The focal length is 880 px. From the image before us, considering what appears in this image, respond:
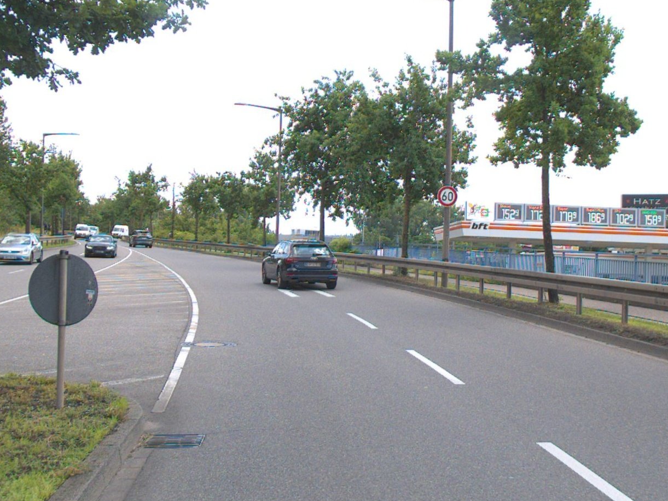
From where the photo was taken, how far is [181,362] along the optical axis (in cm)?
1182

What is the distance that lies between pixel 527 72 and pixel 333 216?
27810mm

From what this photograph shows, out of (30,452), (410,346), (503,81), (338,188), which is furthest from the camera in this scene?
(338,188)

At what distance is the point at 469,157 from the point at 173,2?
23.1 meters

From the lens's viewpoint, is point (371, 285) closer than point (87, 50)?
No

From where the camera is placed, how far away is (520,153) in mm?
19556

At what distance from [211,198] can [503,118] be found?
49.1 metres

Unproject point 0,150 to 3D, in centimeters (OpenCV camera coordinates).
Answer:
(-1971, -564, 5211)

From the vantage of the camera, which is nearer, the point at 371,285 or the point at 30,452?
the point at 30,452

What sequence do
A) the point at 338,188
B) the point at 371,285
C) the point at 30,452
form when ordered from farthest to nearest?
the point at 338,188
the point at 371,285
the point at 30,452

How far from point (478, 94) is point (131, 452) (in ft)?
49.5

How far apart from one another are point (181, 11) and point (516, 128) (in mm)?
12387

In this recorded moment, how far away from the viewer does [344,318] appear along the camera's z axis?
18.0 meters

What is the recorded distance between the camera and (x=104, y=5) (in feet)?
25.9

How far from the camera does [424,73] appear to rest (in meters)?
30.1

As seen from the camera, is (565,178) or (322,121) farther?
(322,121)

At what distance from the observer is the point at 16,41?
8.43m

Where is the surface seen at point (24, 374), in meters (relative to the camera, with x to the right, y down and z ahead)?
(-3.78, 1.45, 10.79)

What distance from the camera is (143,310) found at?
65.2 feet

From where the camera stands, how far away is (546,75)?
20.2 meters

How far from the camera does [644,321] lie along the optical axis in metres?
16.0

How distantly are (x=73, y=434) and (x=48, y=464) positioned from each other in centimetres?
72

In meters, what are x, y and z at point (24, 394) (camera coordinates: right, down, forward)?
(-2.94, 1.31, 8.40)
